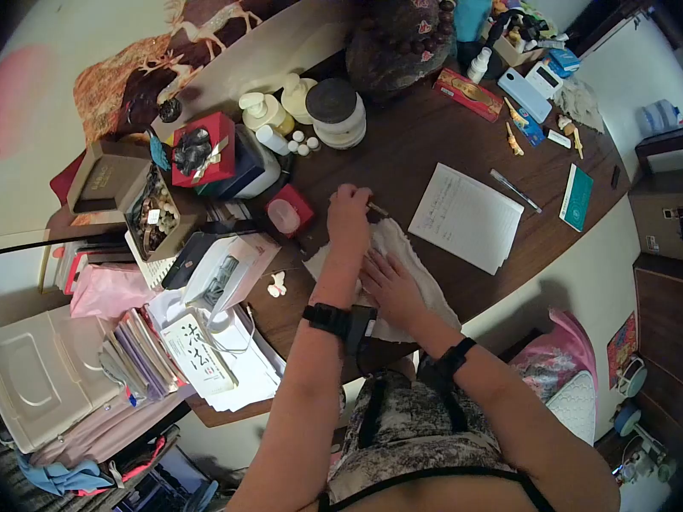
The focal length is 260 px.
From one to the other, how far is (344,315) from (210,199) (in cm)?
30.1

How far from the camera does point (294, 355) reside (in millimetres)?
334

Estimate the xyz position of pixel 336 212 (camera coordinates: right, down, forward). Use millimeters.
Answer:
(-9, -71, 433)

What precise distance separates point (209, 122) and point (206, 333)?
1.441 feet

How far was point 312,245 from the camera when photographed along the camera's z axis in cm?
51.4

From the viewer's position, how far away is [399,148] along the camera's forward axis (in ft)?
1.532

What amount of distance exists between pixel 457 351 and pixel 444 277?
0.503 feet

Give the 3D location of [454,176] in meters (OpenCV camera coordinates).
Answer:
(0.211, -0.149, 0.445)

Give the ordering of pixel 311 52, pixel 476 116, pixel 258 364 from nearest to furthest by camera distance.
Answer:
pixel 311 52
pixel 476 116
pixel 258 364

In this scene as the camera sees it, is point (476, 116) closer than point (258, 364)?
Yes

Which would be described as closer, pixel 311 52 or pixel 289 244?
pixel 311 52

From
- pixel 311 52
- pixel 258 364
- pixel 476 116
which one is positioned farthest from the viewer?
pixel 258 364

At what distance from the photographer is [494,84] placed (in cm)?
41.5

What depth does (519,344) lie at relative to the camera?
1.164 metres

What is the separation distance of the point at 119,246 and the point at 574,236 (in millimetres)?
1077

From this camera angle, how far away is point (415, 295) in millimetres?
460

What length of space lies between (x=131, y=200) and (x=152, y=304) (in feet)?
1.067

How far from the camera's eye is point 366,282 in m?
0.480

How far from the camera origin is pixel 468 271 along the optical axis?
1.545 feet

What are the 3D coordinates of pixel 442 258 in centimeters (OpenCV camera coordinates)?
(19.3, 0.4, 47.7)

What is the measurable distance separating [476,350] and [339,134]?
1.353 feet

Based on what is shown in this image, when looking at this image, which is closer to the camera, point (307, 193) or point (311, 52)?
point (311, 52)

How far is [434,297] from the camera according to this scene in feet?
1.564
